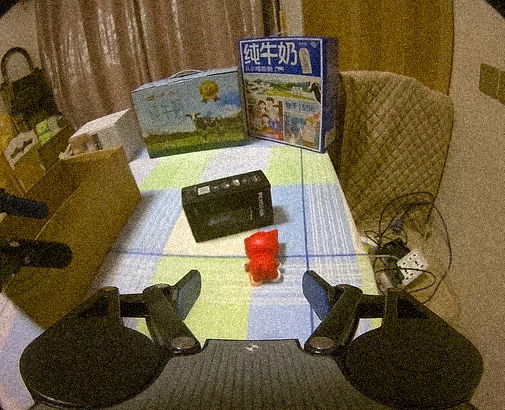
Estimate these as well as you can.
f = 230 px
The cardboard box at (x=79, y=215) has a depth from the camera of twenty-nine centimetres.
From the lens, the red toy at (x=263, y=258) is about twenty-nine centimetres away.
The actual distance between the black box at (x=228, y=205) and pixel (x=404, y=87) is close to fifty-nine centimetres.
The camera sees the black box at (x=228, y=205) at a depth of thirty-three centimetres.
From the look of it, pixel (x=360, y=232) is seventy-three centimetres from the camera.
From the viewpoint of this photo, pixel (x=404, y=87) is forty-eight centimetres away.
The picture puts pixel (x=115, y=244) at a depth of thirty-seven centimetres.
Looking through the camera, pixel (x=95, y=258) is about thirty-two centimetres away.
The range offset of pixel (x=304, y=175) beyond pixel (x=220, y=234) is eleven centimetres.
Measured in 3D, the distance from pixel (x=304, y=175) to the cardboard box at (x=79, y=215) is forty-two centimetres.
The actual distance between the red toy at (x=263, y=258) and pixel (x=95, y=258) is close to twenty-eight centimetres.
